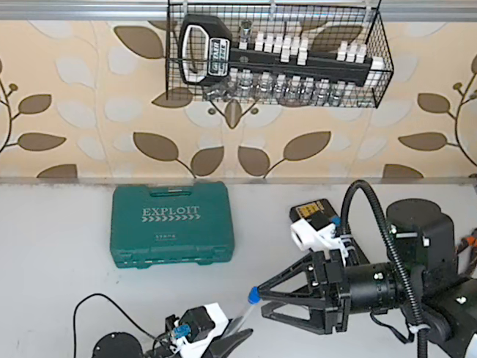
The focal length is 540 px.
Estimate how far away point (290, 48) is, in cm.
83.5
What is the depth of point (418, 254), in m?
0.578
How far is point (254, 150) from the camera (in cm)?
120.2
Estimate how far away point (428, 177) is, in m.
1.265
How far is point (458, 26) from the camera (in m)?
0.979
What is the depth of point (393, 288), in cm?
61.7
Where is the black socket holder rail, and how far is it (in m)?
(206, 55), 0.863 m
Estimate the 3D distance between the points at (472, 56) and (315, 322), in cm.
68.6
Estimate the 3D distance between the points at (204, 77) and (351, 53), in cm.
23.6
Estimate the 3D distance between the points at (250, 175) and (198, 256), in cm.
30.1
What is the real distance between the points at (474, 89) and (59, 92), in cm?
83.1
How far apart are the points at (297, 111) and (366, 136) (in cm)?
17.5
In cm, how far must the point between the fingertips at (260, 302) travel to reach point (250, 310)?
1.8
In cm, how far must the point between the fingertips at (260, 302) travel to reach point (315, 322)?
7.2
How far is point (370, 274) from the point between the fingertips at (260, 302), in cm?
13.4
